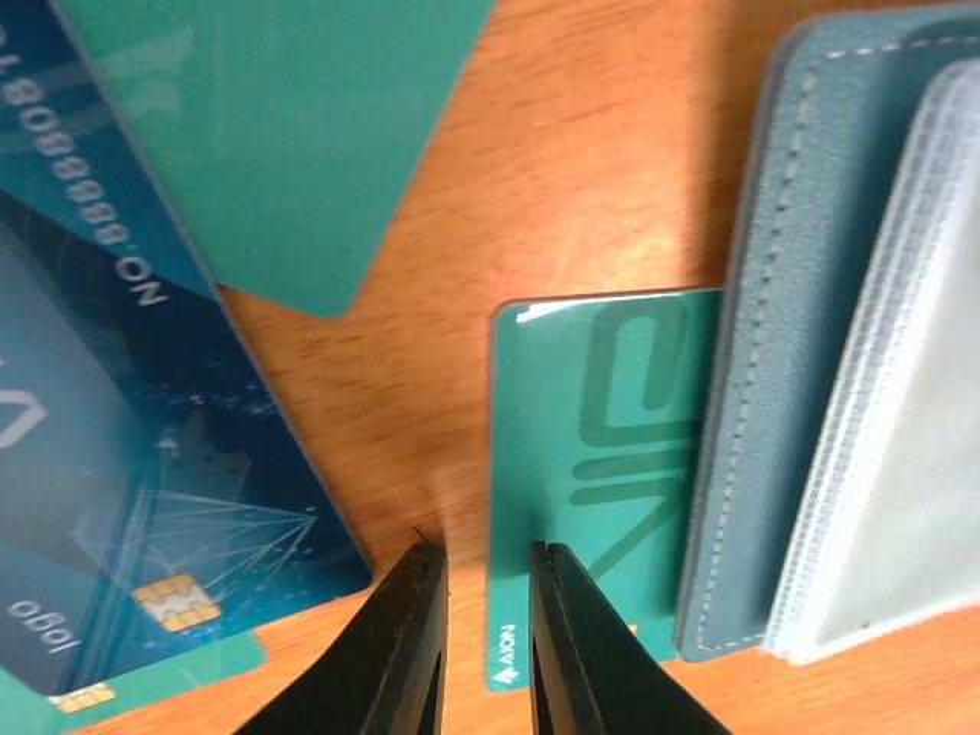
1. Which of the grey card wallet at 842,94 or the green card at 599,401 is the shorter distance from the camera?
The grey card wallet
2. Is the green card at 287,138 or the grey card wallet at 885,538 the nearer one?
The green card
